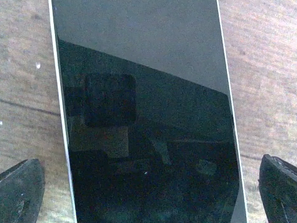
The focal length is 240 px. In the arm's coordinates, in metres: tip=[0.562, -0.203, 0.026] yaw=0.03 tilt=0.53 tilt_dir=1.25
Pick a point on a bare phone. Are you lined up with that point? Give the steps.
Bare phone: pixel (141, 57)
Where the gripper would land: (150, 171)
Gap right in the picture ≈ -0.004 m
Gap up in the picture ≈ 0.046 m
Picture right, in the arm's axes = (cos(yaw), sin(yaw)) = (cos(0.03), sin(0.03)) = (1.000, 0.030)
Picture up, in the arm's axes = (-sin(yaw), cos(yaw)) = (-0.030, 1.000)
Move = gap right × picture right + gap up × picture up = -0.004 × (1.000, 0.030) + 0.046 × (-0.030, 1.000) = (-0.005, 0.046) m
Target = tip + move = (0.562, -0.203) + (-0.005, 0.046) = (0.557, -0.157) m
Distance to move = √((-0.005)² + 0.046²) = 0.046 m
Lined up (within 0.02 m)? 0.046 ≥ 0.02, so no
